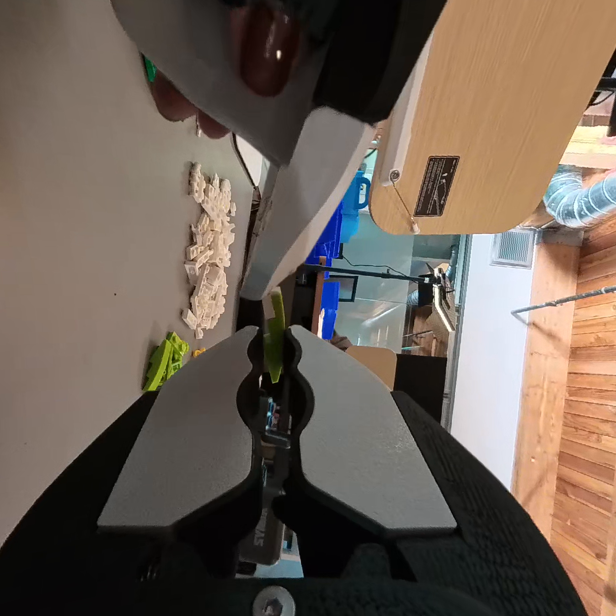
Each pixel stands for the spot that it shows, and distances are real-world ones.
Please give distance of the point at <121, 31> from the point at <513, 356>. 4384 millimeters
Please give distance of the point at <46, 479> from the point at <3, 437>. 30 millimeters
Please give distance of the point at <609, 206> from the point at <596, 385>. 1674 millimeters
Say whether the point at <121, 31> sits closer to the lens than the point at <132, 26> does. Return a boolean. false
Determine whether the point at <513, 356> is positioned farther from the camera than the point at <3, 437>. Return a boolean. true
What depth would a depth sensor at the camera report for the point at <46, 479>? 118 millimeters
From the viewpoint of this shot, is the point at <609, 206> under 1200 millimeters away? Return a boolean. false
